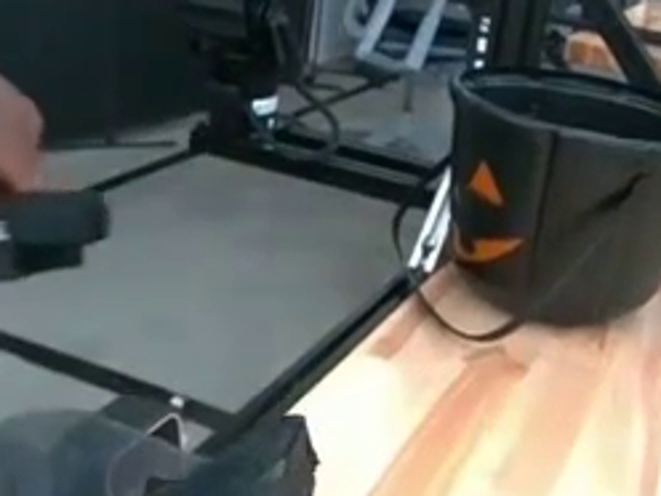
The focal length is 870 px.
Depth to the surface at (x=633, y=297), please. Give it in cm. Roughly is fine. It's 54 centimetres away.
Has the surface at (x=561, y=150) got more than 20 centimetres of space between it and the camera? Yes
Has the surface at (x=582, y=254) got more than 30 centimetres of space between it and the camera? Yes
i need the depth for the surface at (x=329, y=478)
Give it in cm. Roughly is fine. That's 40 centimetres.
dist the surface at (x=142, y=9) to the surface at (x=582, y=254) in cm? Roughly is fine. Looks like 288 centimetres.
The surface at (x=329, y=478) is how far from the surface at (x=633, y=297) in cm? Roughly is fine. Straight line: 25 centimetres.
Is the surface at (x=73, y=41) set back farther from the camera than the surface at (x=481, y=230)? Yes
